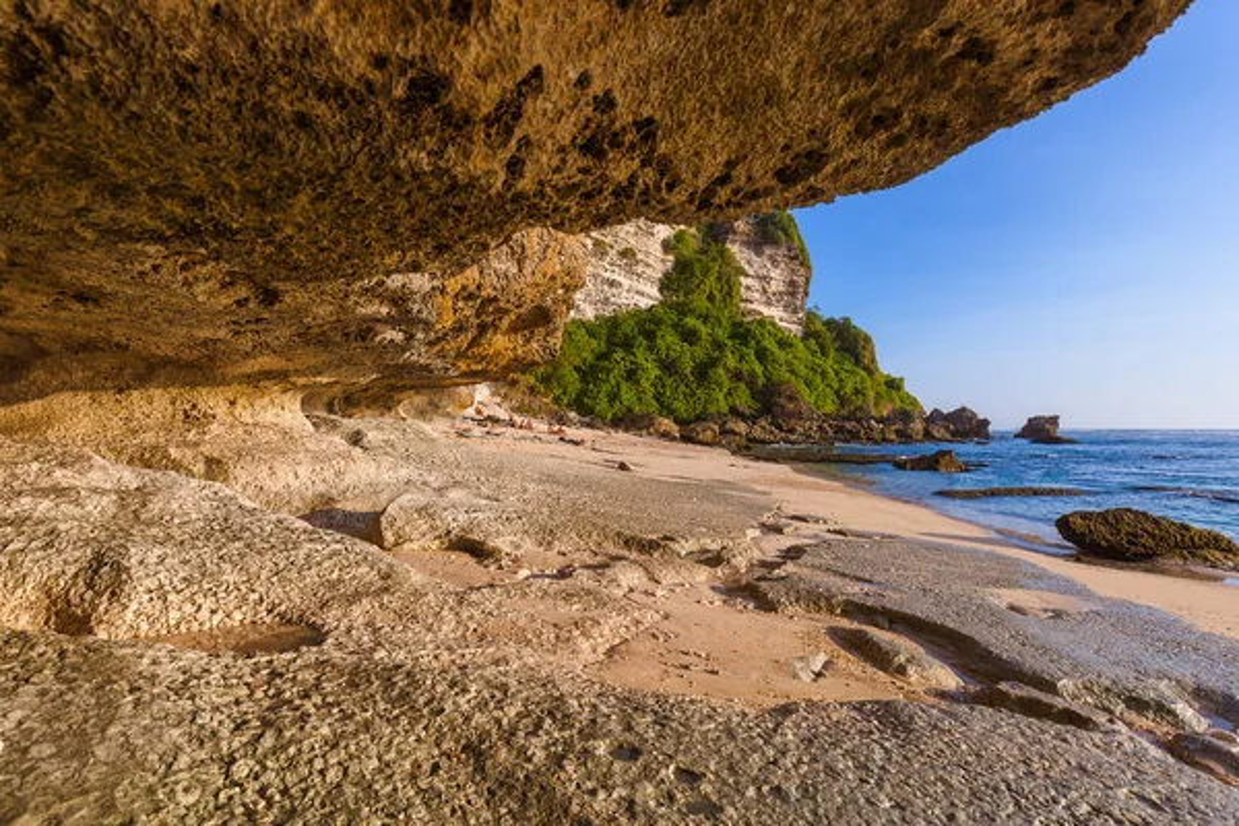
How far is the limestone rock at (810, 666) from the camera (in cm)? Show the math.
Endpoints: (792, 662), (828, 662)
Actual size ≈ 19.9 cm
Size in pixels = 828 − 792 = 36 px
Focal length ≈ 600 px
Distance = focal length × actual size ÷ size in pixels = 600 × 19.9 ÷ 36 = 331.7 cm
